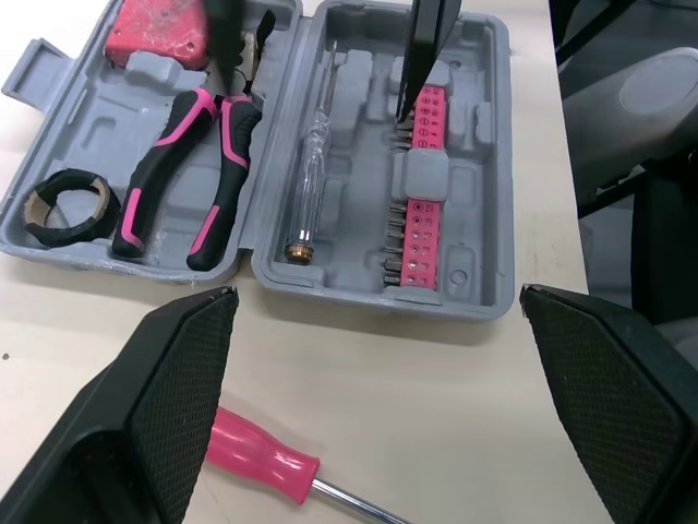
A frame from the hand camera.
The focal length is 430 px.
From where the picture was taken, the point at (632, 383) is about 6 cm away.
From where the picture was taken, the point at (20, 69) is about 22 cm away.
From where the picture was taken, the point at (146, 370) is about 6 cm away.
From where the picture was taken, the point at (498, 74) is about 24 cm away.
